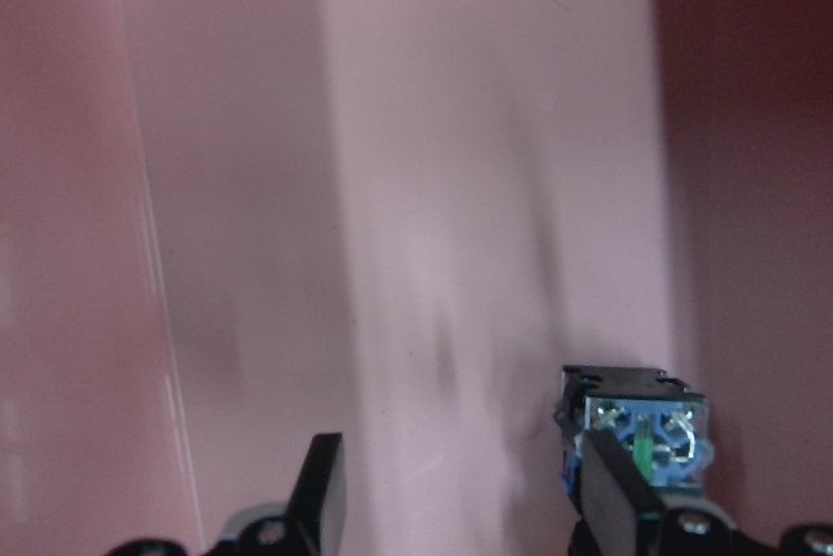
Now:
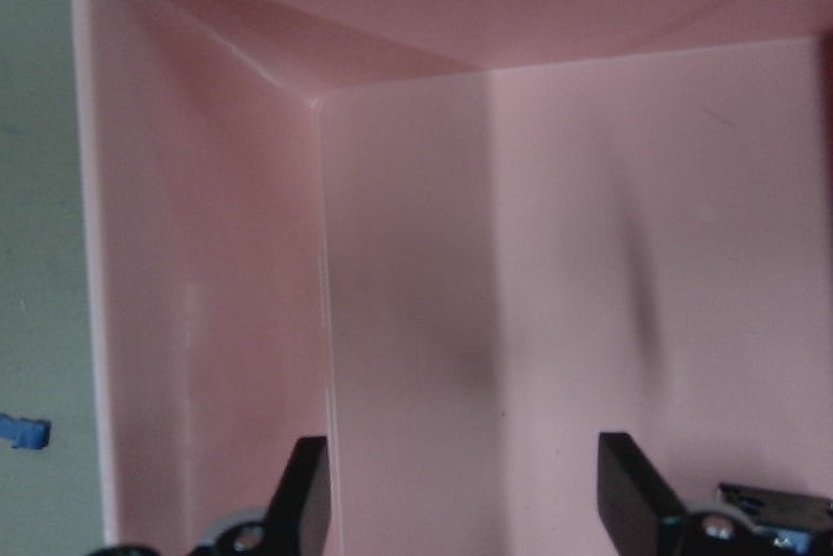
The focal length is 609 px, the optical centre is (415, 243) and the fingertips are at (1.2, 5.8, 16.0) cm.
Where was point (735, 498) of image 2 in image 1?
[577, 377]
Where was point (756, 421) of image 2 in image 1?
[596, 304]
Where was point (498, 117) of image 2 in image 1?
[331, 2]
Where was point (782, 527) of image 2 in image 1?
[619, 397]
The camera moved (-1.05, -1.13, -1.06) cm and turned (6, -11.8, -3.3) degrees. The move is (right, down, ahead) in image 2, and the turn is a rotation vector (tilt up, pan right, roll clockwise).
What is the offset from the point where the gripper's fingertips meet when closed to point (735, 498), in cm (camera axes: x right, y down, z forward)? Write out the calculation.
Match in image 1: (577, 377)
Lens distortion: small, but the point shifts too little to triangulate reliably
Estimated depth ≈ 17.1 cm
Right of the camera = (x − centre x) × depth ÷ focal length = (735 − 415) × 17.1 ÷ 609 = 9.0 cm
Down from the camera = (y − centre y) × depth ÷ focal length = (498 − 243) × 17.1 ÷ 609 = 7.2 cm
From the fingertips = (right, down, depth) − fingertips = (9.0, 7.2, 17.1) − (1.2, 5.8, 16.0) = (7.8, 1.4, 1.1) cm
Would closing now pinch that exact spot? no
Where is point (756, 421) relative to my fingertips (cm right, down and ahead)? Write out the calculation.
Match in image 1: (596, 304)
Lens distortion: small
Without the rotation = (596, 304) rotated by (-6, 11.8, 3.3) degrees = (742, 393)
Disparity in y = 393 − 421 = -28 px
Pixels from centre = 393 − 243 = 150 px
Depth = (focal length × move down − pixels from centre × move ahead) ÷ disparity = (609 × (-1.13) − 150 × (-1.06)) ÷ (-28) = (-688.17 − (-159)) ÷ (-28) = -529.17 ÷ (-28) = 18.9 cm
Right of the camera = (x − centre x) × depth ÷ focal length = (756 − 415) × 18.9 ÷ 609 = 10.6 cm
Down from the camera = (y − centre y) × depth ÷ focal length = (421 − 243) × 18.9 ÷ 609 = 5.5 cm
From the fingertips = (right, down, depth) − fingertips = (10.6, 5.5, 18.9) − (1.2, 5.8, 16.0) = (9.4, -0.3, 2.9) cm
Would closing now pinch that exact spot? no
